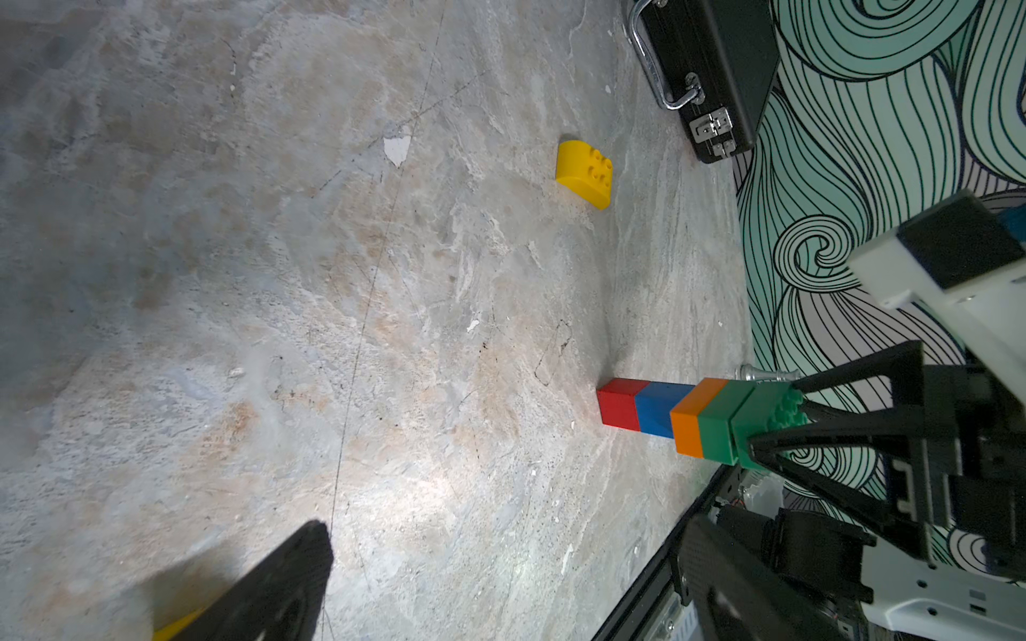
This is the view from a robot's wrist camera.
the round-topped brick tip-to-tip length (centimetres) ... 5.5
